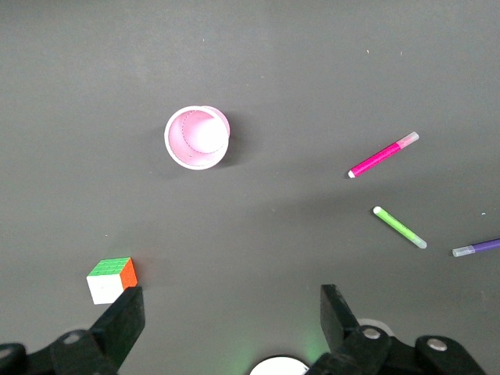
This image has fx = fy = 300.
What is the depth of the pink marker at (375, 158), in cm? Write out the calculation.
Actual size ~ 13.7 cm
Edges: (349, 175), (417, 134)
Size in pixels = sqrt((417 - 349)**2 + (175 - 134)**2) = 79 px
Distance from the camera = focal length * actual size / size in pixels = 300 * 13.7 / 79 = 52.0 cm
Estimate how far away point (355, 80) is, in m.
0.50
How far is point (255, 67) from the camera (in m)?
0.49
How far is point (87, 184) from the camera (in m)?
0.55
